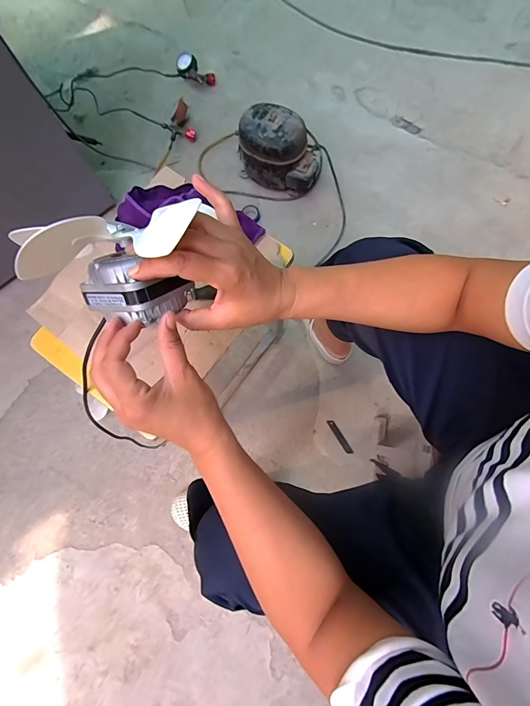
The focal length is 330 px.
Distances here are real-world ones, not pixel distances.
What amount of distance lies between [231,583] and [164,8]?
64.00 inches

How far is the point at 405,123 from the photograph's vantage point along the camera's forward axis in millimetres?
1021

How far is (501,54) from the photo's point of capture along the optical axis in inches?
39.22

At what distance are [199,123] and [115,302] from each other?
1.03 meters

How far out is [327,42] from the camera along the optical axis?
1060mm

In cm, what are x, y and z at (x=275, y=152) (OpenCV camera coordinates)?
(2.6, -51.4, 84.5)

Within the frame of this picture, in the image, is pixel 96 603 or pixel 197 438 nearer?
pixel 197 438

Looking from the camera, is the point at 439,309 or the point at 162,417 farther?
the point at 439,309

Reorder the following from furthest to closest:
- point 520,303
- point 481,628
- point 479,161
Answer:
point 479,161, point 520,303, point 481,628

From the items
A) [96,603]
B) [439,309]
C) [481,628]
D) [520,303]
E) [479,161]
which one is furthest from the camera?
[479,161]

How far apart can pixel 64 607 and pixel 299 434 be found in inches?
27.04

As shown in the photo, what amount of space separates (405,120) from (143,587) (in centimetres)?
149.4

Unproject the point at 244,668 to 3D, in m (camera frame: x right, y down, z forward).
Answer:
(-0.046, 0.709, 0.738)

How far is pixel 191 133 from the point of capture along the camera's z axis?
101.6cm

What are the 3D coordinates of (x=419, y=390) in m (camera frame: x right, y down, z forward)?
(0.217, 0.052, 0.462)

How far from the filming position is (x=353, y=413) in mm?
862

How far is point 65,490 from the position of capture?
83.6 centimetres

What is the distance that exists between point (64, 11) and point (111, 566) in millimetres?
1770

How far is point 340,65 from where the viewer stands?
105.9 centimetres

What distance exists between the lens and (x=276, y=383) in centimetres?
88.0

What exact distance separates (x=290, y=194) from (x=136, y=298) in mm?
838

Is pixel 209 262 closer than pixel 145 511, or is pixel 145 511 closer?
pixel 209 262

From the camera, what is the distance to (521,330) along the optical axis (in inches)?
11.24
